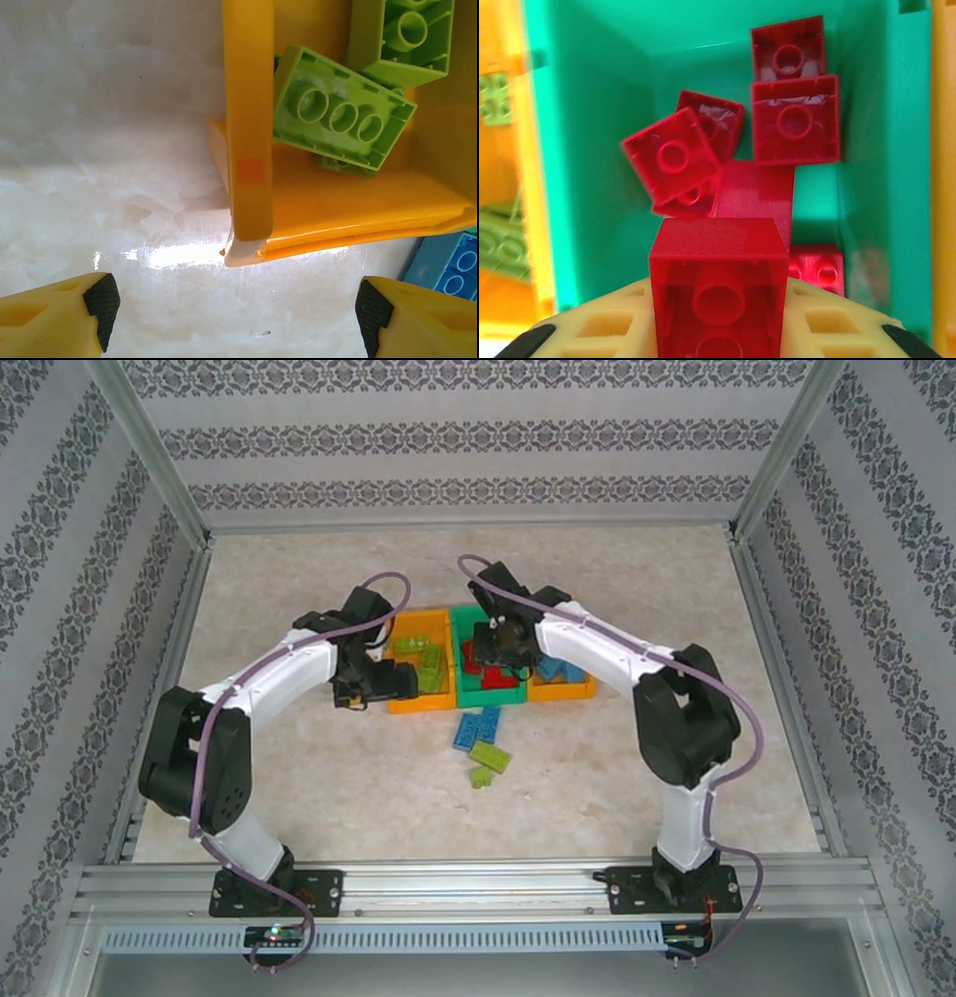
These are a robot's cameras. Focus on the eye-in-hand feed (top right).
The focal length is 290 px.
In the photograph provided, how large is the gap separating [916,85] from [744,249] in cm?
5.9

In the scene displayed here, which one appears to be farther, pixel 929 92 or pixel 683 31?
pixel 683 31

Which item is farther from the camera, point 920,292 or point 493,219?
point 493,219

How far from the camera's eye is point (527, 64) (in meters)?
0.10

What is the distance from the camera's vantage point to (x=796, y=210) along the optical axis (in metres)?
0.16

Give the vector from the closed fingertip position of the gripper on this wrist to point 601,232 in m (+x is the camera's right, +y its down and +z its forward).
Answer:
(-0.048, -0.015, 0.025)

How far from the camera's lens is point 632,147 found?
122 mm

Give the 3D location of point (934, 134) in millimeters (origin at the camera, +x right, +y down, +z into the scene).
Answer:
(54, -12, 73)

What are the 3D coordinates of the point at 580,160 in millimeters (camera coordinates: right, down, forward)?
(-51, -8, 109)

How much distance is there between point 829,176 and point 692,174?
73mm

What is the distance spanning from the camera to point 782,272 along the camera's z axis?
6.7 cm

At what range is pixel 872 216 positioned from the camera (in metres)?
0.09

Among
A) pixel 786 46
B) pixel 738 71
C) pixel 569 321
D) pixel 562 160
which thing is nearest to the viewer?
pixel 569 321

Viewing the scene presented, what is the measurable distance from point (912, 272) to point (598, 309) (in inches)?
3.20

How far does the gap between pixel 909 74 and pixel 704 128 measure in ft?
0.28

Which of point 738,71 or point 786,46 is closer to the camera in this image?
point 786,46

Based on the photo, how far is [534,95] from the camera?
0.328ft

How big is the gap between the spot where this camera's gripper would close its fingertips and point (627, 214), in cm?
6.4

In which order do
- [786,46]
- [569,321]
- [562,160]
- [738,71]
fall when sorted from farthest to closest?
[738,71] > [786,46] > [562,160] > [569,321]

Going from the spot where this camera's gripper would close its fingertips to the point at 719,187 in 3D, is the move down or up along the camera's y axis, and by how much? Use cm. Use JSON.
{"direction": "up", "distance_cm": 3.3}

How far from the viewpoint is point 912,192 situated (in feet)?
0.25

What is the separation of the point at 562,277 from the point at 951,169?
12.5cm

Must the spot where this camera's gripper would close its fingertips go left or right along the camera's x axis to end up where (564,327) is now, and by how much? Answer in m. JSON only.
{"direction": "left", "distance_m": 0.033}

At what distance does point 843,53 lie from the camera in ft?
0.41

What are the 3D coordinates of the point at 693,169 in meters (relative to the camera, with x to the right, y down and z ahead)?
(-0.010, -0.006, 0.125)

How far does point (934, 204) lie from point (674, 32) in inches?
5.20

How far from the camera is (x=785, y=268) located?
0.220ft
